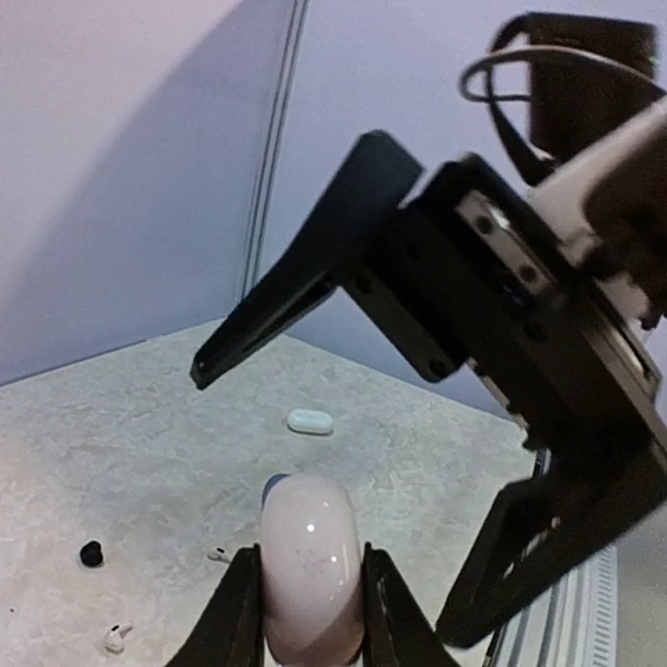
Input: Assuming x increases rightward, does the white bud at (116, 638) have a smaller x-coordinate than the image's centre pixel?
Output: Yes.
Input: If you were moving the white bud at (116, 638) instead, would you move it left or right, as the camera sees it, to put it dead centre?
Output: Right.
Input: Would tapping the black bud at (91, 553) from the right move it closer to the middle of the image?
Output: No.
